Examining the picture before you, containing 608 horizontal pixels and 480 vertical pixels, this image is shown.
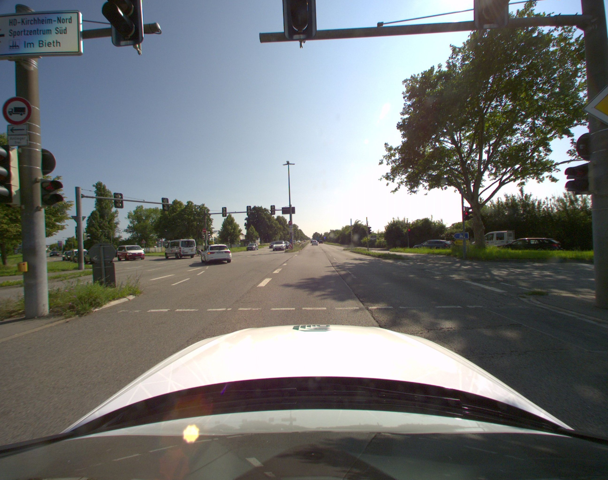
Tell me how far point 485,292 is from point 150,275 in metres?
14.1

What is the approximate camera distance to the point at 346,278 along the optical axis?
28.0 ft

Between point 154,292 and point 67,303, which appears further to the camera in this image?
point 154,292

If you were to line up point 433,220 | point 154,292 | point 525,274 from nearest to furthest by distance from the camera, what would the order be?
point 154,292 < point 525,274 < point 433,220

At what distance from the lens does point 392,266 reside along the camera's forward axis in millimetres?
11956

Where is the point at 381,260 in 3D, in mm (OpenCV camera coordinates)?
(4687, 1418, 14624)

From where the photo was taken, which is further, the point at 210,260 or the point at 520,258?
the point at 210,260

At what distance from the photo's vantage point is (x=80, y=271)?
1681 centimetres

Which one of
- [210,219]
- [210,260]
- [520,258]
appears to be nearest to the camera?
[520,258]

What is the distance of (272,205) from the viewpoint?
32731 millimetres

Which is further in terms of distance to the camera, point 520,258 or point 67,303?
point 520,258

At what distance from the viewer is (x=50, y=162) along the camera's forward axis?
512cm

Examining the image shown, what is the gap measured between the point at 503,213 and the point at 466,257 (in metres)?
21.3

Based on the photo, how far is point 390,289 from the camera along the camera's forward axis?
22.0 feet

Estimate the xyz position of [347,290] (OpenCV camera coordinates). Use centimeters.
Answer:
(115, 150, 671)

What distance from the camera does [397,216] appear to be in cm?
4231

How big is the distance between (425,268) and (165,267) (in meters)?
16.7

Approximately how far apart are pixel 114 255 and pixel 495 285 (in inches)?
446

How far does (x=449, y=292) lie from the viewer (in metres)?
6.12

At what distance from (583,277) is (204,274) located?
47.4 feet

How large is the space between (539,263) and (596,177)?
8947 mm

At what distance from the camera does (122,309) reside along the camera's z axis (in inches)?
212

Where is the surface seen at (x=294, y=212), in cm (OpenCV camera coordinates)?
(-192, -368, 3282)
